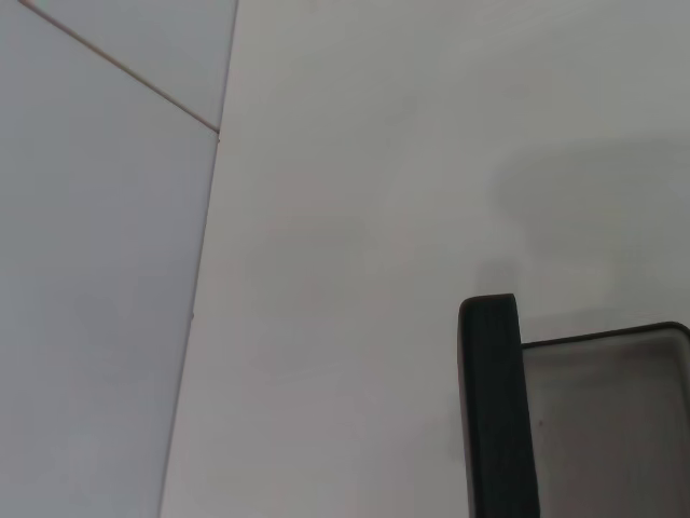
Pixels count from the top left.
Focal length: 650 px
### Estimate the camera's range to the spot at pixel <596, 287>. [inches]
I'd estimate 11.4 inches.

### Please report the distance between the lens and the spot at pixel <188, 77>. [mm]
Looks like 473 millimeters.

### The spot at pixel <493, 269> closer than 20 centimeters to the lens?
no

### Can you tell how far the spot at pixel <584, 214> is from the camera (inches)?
Approximately 11.9 inches.

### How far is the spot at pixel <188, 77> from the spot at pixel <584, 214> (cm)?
About 30.0 centimeters.

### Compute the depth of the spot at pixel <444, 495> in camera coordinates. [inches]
Somewhere near 11.7 inches.

